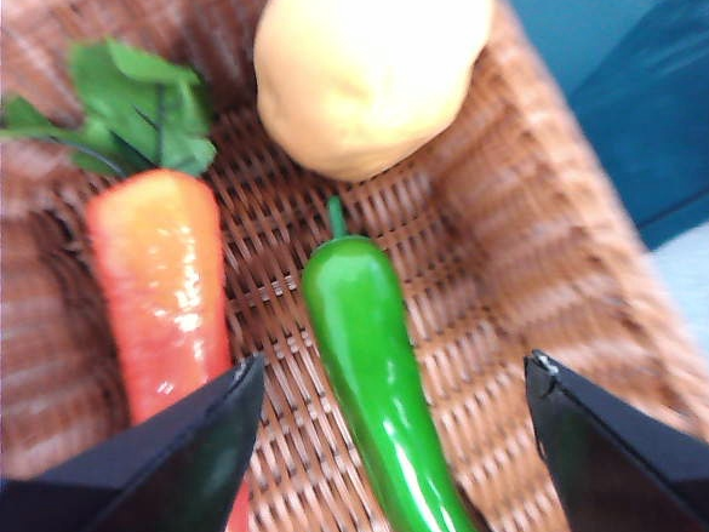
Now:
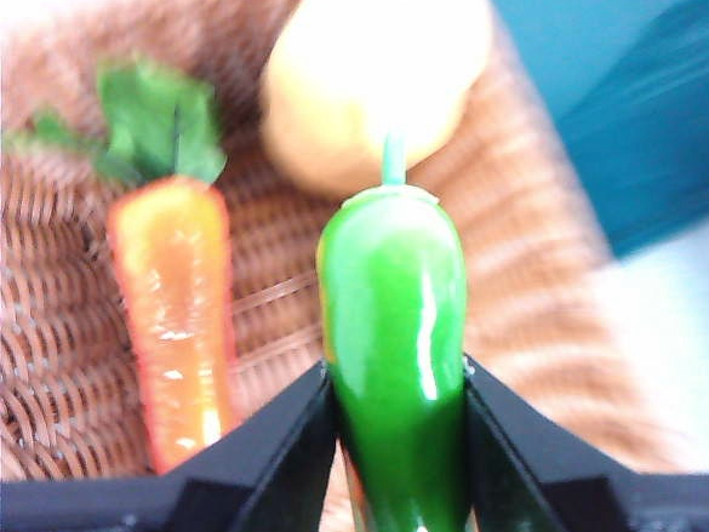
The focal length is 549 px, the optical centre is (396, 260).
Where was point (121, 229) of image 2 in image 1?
[102, 227]
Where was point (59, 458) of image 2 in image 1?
hidden
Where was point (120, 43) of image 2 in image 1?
[93, 18]
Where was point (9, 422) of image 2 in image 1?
out of view
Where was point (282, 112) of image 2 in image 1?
[276, 91]
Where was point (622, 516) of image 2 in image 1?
on the gripper
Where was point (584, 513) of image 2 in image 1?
on the gripper
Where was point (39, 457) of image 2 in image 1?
hidden
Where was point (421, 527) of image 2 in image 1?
out of view
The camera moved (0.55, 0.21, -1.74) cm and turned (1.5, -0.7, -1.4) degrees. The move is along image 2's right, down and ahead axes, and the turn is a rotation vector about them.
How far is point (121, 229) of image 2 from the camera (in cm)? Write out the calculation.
Same point in image 1: (102, 227)
Lens distortion: small
Corrected for the turn = (102, 227) rotated by (-1.5, 0.7, 1.4) degrees = (112, 235)
Parallax in x = 112 - 121 = -9 px, too small to triangulate
Depth ≈ 19.7 cm
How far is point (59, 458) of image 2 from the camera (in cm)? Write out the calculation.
Same point in image 1: hidden, so can't triangulate
Depth ≈ 18.0 cm
